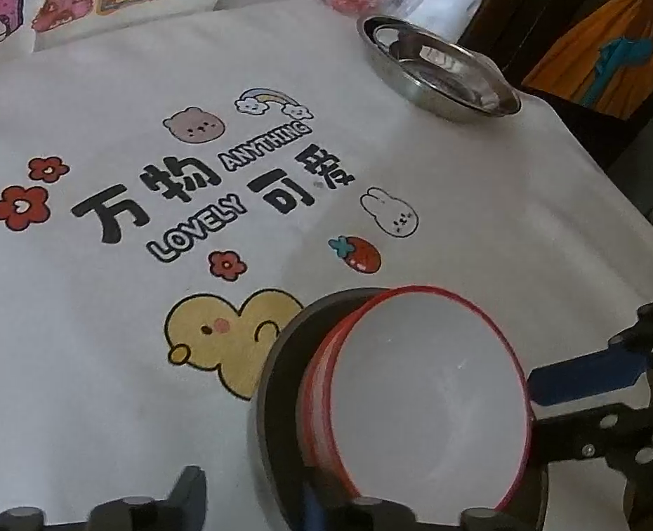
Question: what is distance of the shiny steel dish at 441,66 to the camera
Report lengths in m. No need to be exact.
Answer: 0.53 m, roughly.

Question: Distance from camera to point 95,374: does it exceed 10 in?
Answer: No.

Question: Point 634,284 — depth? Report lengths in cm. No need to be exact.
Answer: That's 45 cm.

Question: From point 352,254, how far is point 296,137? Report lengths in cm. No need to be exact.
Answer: That's roughly 10 cm.

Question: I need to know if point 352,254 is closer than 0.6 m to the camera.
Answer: Yes.

